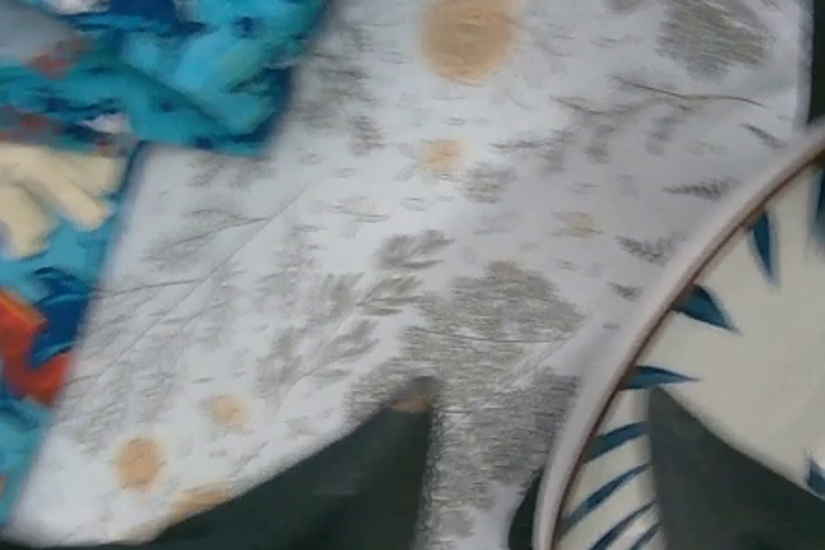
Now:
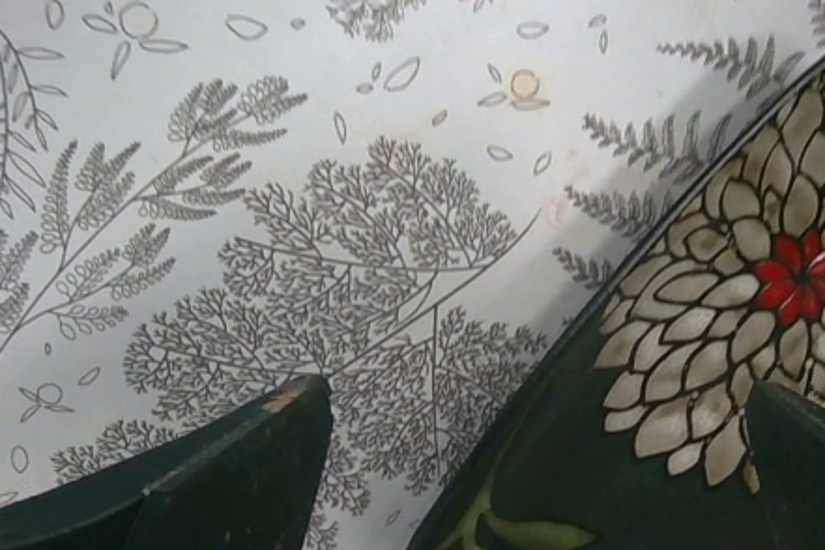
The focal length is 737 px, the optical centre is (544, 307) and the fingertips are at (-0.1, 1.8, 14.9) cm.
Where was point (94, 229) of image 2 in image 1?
[335, 323]
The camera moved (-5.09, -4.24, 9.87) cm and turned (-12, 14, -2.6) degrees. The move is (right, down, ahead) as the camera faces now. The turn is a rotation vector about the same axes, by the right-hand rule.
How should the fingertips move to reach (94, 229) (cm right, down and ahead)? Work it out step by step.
In image 1: (335, 323)
Lens distortion: small
Without the rotation = (335, 323) rotated by (12, -14, 2.6) degrees = (117, 144)
Disparity in y = 144 − 229 = -85 px
Pixels from centre = 144 − 307 = -163 px
Depth = (focal length × move down − pixels from centre × move ahead) / disparity = (737 × (-4.24) − (-163) × 9.87) / (-85) = (-3124.88 − (-1608.81)) / (-85) = -1516.07 / (-85) = 17.8 cm
Right of the camera = (x − centre x) × depth / focal length = (94 − 544) × 17.8 / 737 = -10.9 cm
Down from the camera = (y − centre y) × depth / focal length = (229 − 307) × 17.8 / 737 = -1.9 cm
From the fingertips = (right, down, depth) − fingertips = (-10.9, -1.9, 17.8) − (-0.1, 1.8, 14.9) = (-10.8, -3.7, 2.9) cm
Between the fingers? no
